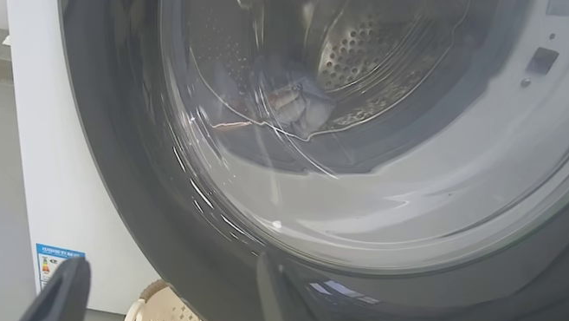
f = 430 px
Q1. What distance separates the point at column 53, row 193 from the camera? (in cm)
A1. Around 43.1 centimeters.

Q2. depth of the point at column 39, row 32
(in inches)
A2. Roughly 13.8 inches.

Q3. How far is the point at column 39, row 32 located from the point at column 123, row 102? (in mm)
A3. About 105 millimeters.

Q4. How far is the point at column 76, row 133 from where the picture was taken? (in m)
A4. About 0.396 meters.

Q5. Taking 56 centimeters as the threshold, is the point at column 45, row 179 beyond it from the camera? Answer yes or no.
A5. No

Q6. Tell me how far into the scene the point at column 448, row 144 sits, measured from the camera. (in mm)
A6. Approximately 475 millimeters.

